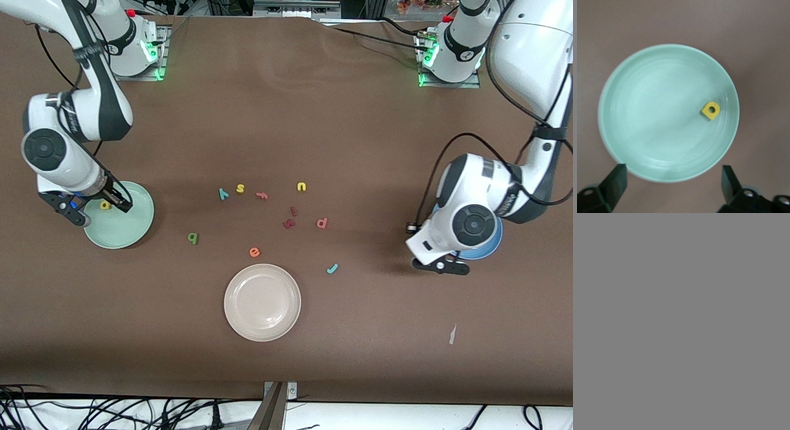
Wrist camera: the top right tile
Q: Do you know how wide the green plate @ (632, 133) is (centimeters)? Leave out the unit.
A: 19.9
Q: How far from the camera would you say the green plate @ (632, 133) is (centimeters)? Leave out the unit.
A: 25.4
